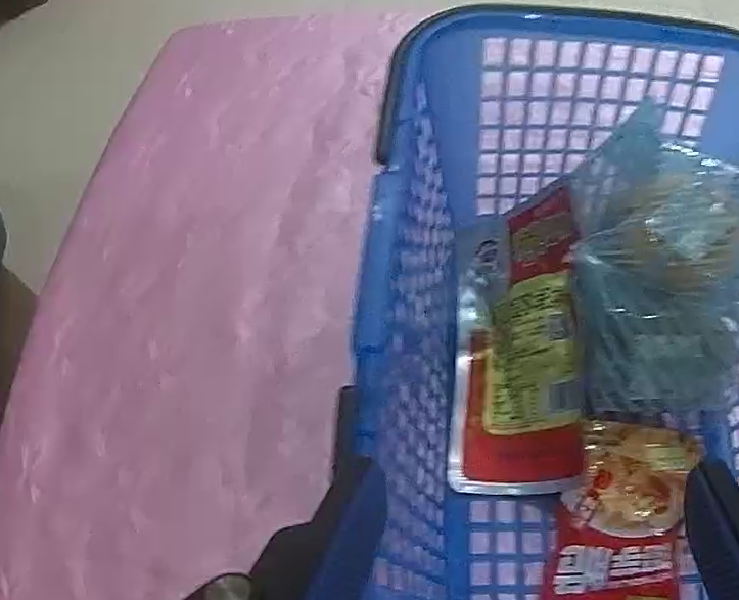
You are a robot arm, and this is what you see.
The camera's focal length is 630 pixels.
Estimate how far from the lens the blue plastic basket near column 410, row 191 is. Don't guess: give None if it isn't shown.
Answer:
21.4 cm
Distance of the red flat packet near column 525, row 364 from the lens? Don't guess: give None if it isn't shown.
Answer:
27.5 cm
